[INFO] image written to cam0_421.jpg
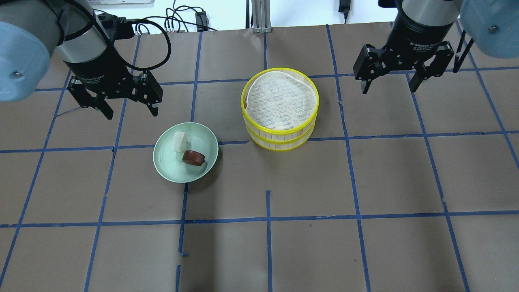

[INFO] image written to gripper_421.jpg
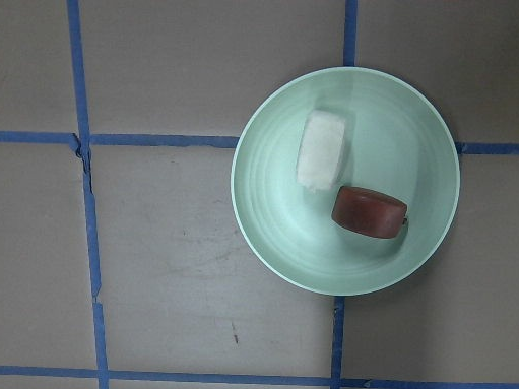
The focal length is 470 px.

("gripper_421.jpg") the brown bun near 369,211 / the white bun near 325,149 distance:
0.06 meters
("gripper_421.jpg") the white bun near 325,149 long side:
0.07 meters
